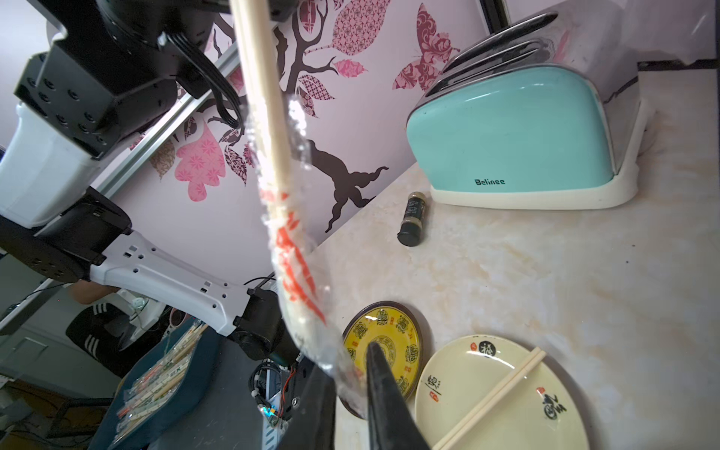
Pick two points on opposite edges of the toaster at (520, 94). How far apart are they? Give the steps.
Real size: about 24.1 cm
Opposite edges: (504, 29), (550, 209)
Size in pixels = sqrt((550 - 504)^2 + (209 - 29)^2) = 186 px
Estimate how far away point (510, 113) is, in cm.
29.5
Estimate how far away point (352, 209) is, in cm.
75.2
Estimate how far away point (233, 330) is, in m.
0.385
